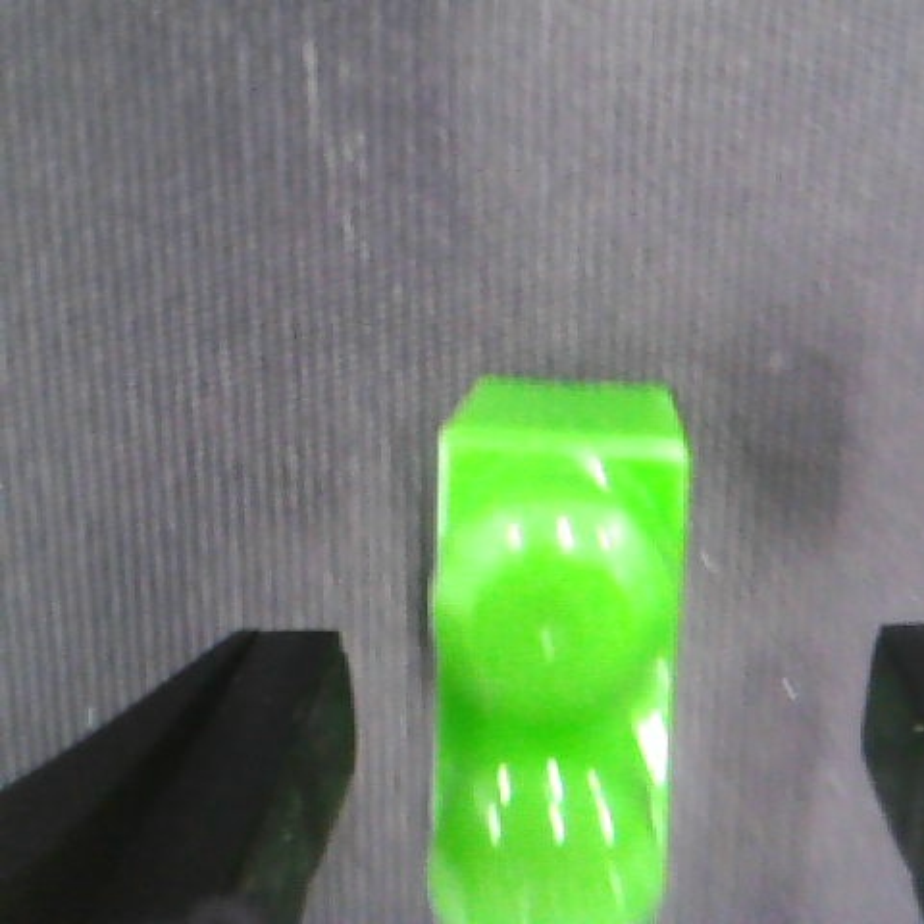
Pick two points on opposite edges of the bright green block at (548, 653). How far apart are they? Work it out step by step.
Real size ~ 2.9 cm
Opposite edges: (437, 649), (675, 659)
Apparent size = sqrt((675 - 437)**2 + (659 - 649)**2) = 238 px
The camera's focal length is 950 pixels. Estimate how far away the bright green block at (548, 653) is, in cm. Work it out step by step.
Depth = focal length * real size / apparent size = 950 * 2.9 / 238 = 11.6 cm
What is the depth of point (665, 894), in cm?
17.0
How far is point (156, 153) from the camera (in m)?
0.143
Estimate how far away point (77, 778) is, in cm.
7.8
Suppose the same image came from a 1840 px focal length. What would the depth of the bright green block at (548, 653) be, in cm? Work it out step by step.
Depth = focal length * real size / apparent size = 1840 * 2.9 / 238 = 22.4 cm
